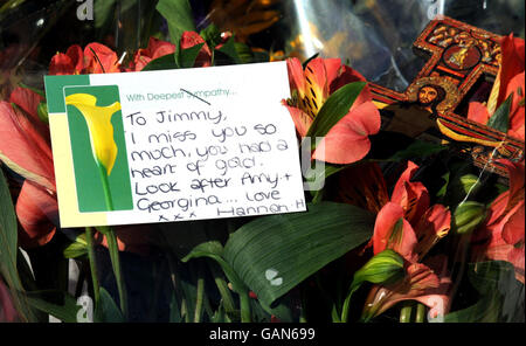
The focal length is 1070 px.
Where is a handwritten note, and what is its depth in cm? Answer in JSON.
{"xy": [179, 145], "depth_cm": 44.6}
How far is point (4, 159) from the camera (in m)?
0.455
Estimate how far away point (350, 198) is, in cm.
45.2
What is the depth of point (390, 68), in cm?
51.5
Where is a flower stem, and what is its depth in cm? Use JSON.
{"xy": [117, 268], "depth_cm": 45.7}
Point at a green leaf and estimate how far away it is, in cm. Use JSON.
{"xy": [295, 246], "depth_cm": 43.8}
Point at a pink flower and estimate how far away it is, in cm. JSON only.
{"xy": [315, 98], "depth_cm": 44.5}
